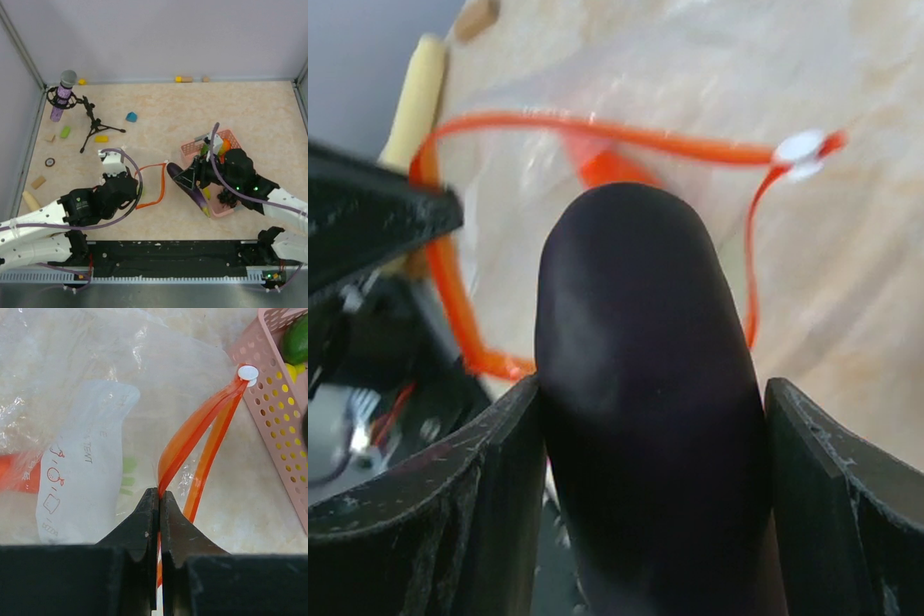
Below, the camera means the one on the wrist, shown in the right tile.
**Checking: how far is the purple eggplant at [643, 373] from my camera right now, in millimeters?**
118 mm, roughly.

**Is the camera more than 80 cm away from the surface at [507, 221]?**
No

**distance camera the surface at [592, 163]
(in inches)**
It's about 16.4 in away.

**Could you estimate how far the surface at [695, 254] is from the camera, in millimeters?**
About 134 mm from the camera.

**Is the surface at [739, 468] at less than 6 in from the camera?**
Yes

